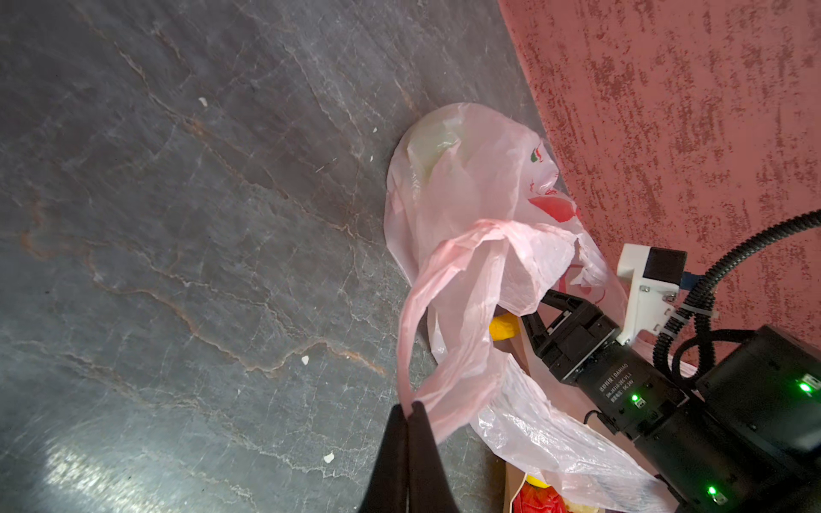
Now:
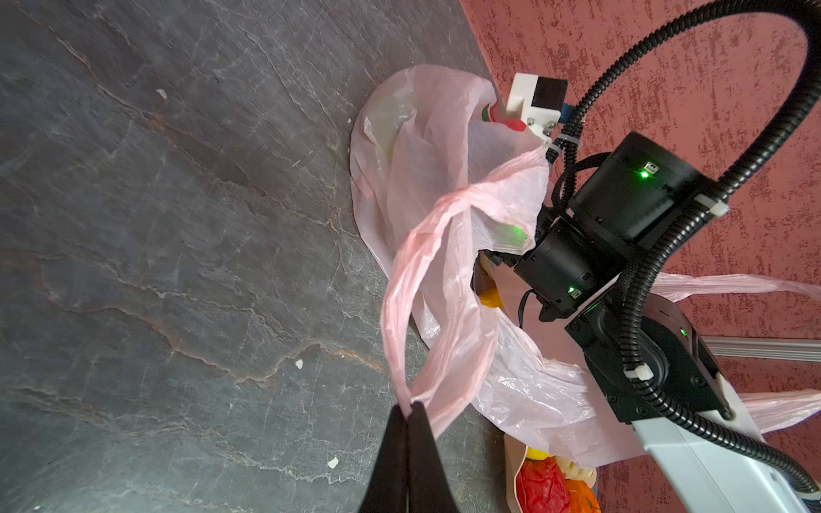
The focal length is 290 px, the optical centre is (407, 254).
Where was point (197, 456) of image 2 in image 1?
[205, 433]
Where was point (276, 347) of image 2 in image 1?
[285, 342]
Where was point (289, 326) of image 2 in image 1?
[299, 323]
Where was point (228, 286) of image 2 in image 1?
[246, 280]
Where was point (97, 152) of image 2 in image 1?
[144, 153]
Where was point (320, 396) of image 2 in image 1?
[322, 392]
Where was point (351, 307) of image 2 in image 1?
[360, 310]
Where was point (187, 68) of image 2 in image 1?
[227, 78]
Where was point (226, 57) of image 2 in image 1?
[263, 68]
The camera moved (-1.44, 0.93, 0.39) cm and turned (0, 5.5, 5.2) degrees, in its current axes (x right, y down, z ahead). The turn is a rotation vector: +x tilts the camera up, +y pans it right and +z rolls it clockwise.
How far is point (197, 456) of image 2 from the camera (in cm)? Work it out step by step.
In image 1: (205, 433)
Lens distortion: small, but non-square pixels can throw off triangulation
Depth by eye ≈ 17.0 cm
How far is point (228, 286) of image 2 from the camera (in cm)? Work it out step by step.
In image 1: (246, 280)
Lens distortion: small
With the camera's turn undone = (246, 280) rotated by (0, -5.5, -5.2) degrees = (211, 298)
Shift in x = 211 - 228 = -17 px
Pixels from centre = 211 - 407 = -196 px
Depth = (focal length * move right - pixels from centre * move ahead) / shift = (290 * (-1.44) - (-196) * 0.39) / (-17) = (-417.6 - (-76.44)) / (-17) = -341.16 / (-17) = 20.1 cm
